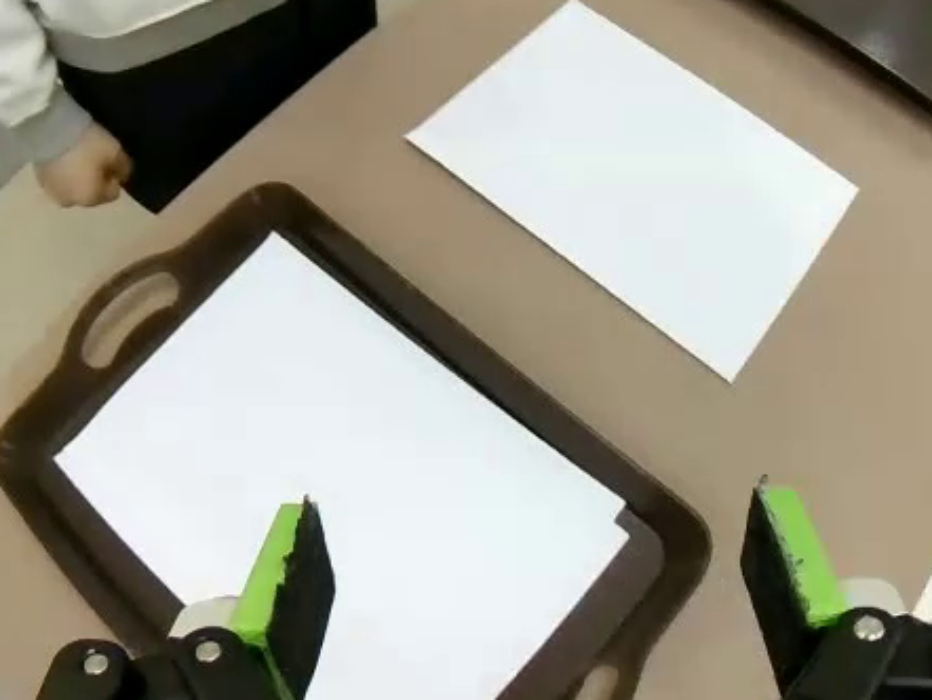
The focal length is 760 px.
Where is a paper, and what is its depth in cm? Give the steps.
Position in the image: (654, 182)
Edges: (494, 64), (796, 286)
Apparent size = √((796 - 494)² + (286 - 64)²) = 375 px
Actual size ≈ 29.2 cm
Depth = focal length · actual size / apparent size = 760 · 29.2 / 375 = 59.2 cm
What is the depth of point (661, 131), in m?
0.581
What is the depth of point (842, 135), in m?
0.599
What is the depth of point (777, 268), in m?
0.535
